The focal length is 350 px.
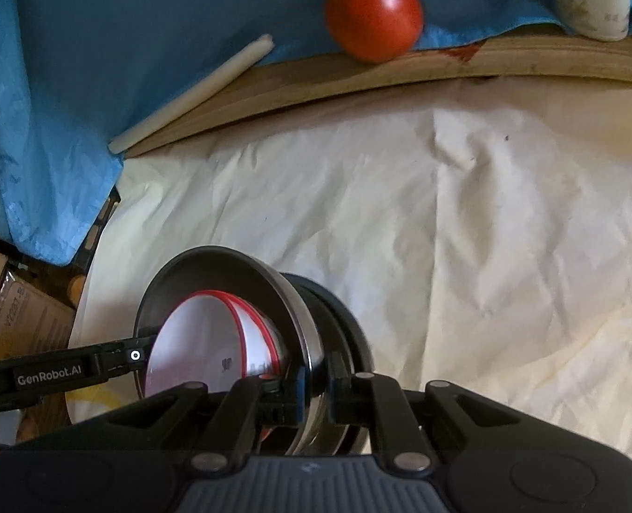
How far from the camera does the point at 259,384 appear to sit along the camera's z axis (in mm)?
93

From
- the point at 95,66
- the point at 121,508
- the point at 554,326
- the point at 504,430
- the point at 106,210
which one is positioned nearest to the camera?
the point at 121,508

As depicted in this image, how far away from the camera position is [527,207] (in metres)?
0.206

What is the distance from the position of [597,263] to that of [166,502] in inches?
9.64

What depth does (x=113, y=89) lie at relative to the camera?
0.311m

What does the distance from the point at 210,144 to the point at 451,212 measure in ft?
0.939

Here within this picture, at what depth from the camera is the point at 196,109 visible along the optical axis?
0.323m

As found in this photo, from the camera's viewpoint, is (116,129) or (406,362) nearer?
(406,362)

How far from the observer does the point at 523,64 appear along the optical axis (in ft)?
0.582

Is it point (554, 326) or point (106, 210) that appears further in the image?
point (106, 210)

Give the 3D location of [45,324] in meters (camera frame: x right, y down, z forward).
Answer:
(-0.348, 0.081, 0.339)

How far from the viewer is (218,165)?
368 mm

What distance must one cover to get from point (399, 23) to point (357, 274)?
0.595ft

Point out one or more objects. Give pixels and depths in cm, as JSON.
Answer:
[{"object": "tomato", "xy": [373, 15], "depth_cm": 18.5}]

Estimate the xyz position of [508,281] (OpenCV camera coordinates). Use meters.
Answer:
(0.122, 0.015, 0.195)

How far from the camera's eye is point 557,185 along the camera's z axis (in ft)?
0.654

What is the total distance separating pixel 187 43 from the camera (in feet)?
0.936

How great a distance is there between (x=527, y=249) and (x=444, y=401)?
0.165 meters
